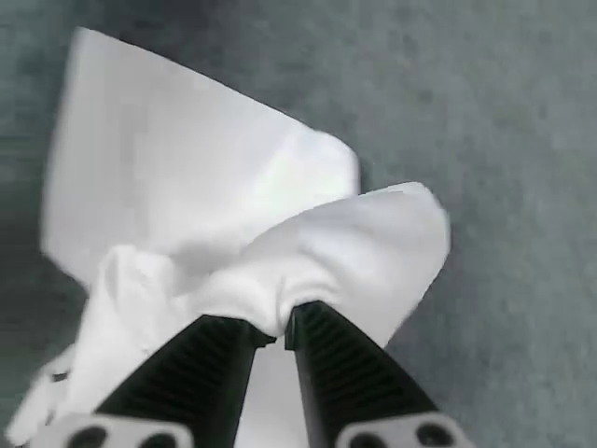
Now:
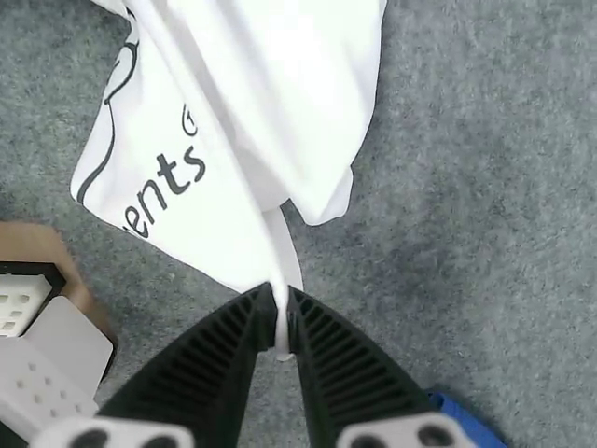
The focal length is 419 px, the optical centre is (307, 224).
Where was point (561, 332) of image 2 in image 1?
out of view
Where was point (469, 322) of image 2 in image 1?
out of view
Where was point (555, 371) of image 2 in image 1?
out of view
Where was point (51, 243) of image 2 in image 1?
out of view
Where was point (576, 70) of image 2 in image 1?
[509, 391]
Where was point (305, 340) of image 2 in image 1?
on the gripper
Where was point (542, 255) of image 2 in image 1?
out of view
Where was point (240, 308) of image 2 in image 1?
on the gripper
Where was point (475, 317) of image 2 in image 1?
out of view
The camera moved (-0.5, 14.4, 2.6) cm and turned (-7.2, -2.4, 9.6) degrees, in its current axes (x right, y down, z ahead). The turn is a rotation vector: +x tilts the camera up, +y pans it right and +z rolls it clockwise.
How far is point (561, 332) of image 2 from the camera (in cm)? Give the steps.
In image 1: out of view, so can't triangulate
Depth by eye ~ 32.1 cm
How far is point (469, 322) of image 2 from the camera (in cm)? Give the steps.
In image 1: out of view, so can't triangulate
Depth by eye ~ 29.8 cm
